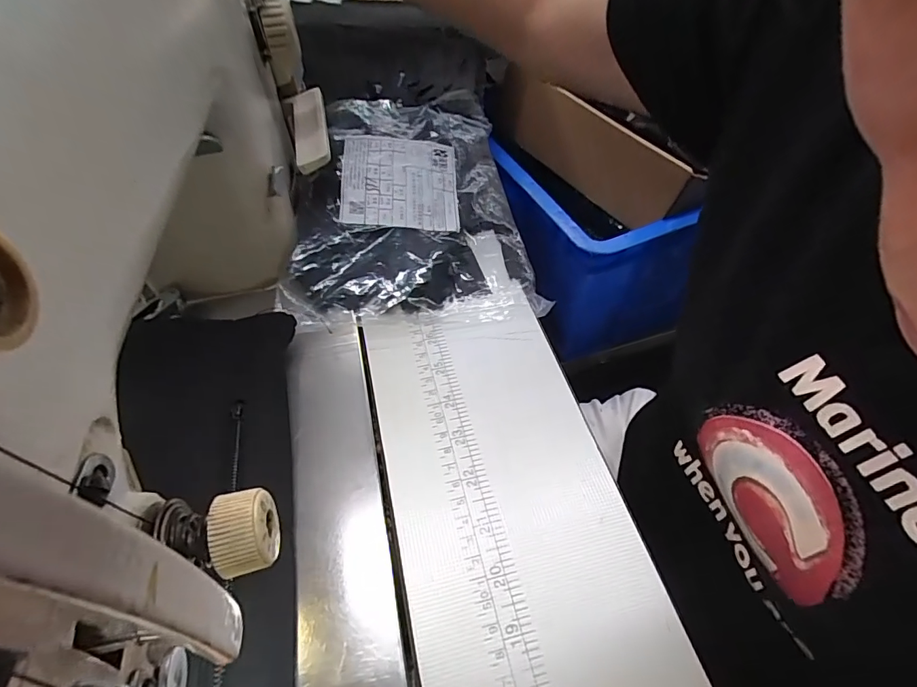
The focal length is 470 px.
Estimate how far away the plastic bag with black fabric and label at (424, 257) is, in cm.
37.2
